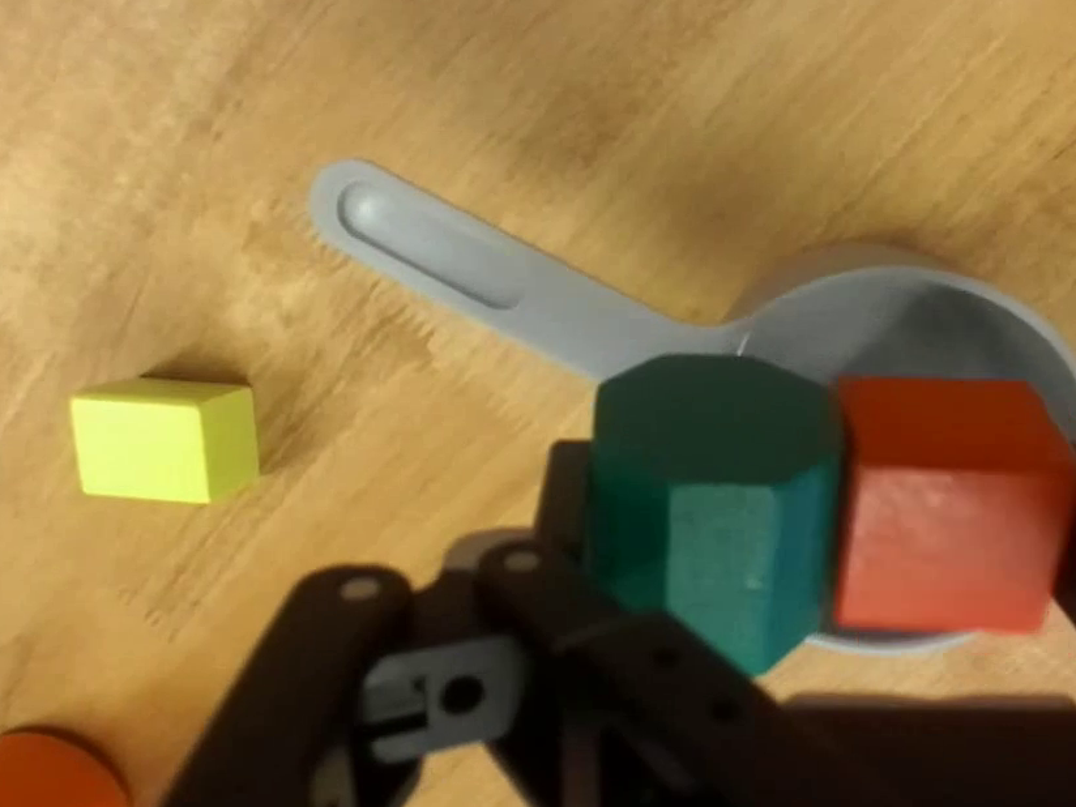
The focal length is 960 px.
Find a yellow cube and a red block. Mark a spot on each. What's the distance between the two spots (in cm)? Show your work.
Yellow cube: pixel (157, 440), depth: about 24.1 cm
Red block: pixel (949, 503), depth: about 14.1 cm
Offset in the image plane: about 16.6 cm
Depth offset = 24.1 - 14.1 = 10.0 cm
Straight-line distance = sqrt(offset in the image plane^2 + depth offset^2) = sqrt(16.6^2 + 10.0^2) = 19.4 cm
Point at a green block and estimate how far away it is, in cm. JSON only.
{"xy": [720, 490], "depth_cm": 13.1}
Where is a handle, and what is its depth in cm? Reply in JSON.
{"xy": [473, 267], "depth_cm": 19.1}
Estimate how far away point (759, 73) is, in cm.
22.8
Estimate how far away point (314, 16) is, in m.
0.232
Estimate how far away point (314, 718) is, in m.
0.090
